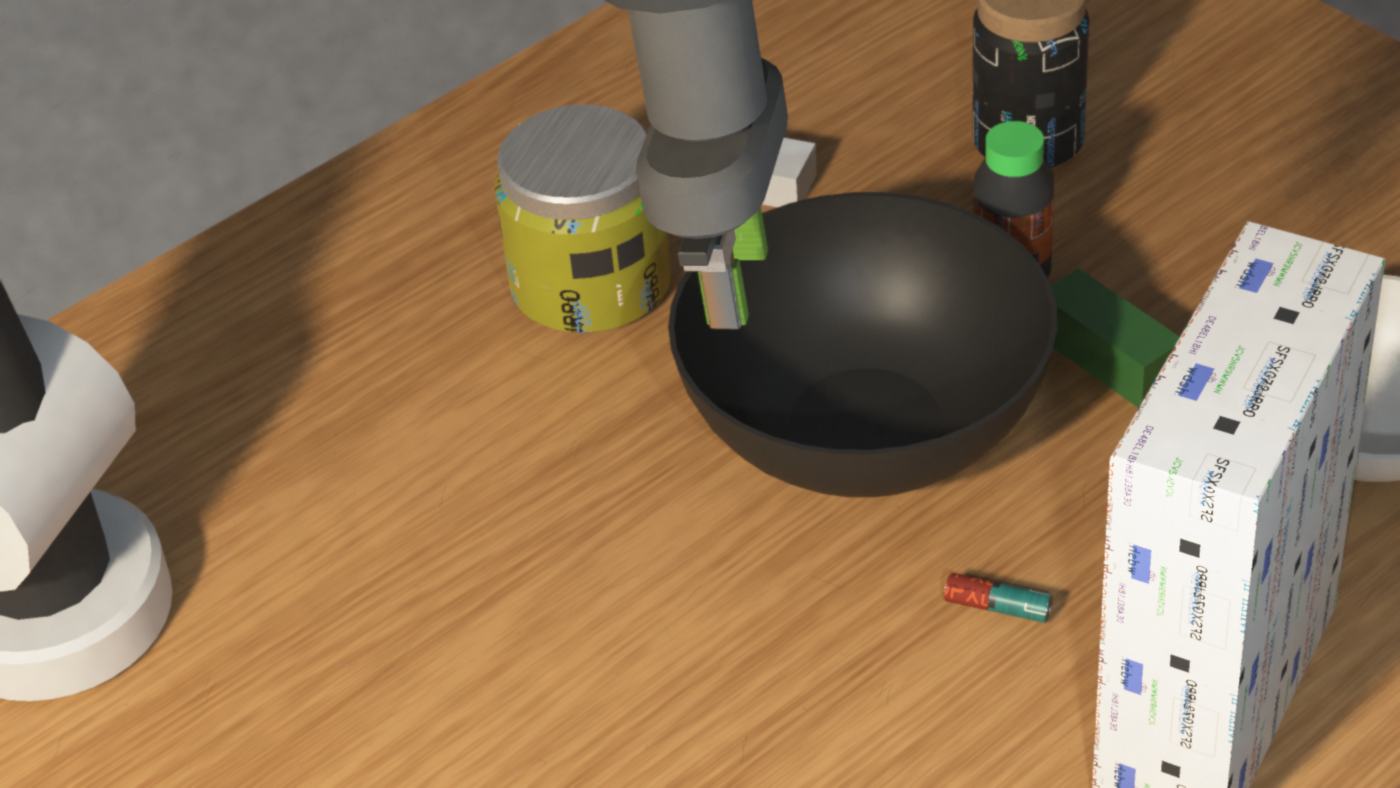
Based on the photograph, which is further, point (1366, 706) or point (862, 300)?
point (862, 300)

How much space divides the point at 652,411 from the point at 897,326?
0.14 meters

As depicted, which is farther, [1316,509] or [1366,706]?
[1366,706]

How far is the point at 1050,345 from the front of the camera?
1.33 meters

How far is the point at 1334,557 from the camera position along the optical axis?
1.25m

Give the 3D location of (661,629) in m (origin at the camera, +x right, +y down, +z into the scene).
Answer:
(-0.019, 0.113, 1.315)

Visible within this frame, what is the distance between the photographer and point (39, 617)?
1299mm

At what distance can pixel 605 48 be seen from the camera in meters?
1.65

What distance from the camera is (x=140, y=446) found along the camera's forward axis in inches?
56.29

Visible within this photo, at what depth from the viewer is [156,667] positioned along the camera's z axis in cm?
131.8

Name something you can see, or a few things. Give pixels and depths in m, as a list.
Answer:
- bowl [871, 344]: 1.437 m
- jar [579, 220]: 1.414 m

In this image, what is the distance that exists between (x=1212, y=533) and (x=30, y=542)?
52.5 centimetres

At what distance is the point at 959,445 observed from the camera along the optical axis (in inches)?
51.02

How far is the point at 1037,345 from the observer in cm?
136.6

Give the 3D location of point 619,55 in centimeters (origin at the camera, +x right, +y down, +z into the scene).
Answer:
(-4.9, -20.4, 164.8)

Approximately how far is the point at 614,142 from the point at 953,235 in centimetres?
18.4

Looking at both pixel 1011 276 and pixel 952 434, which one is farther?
pixel 1011 276

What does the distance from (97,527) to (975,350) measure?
45.2 cm
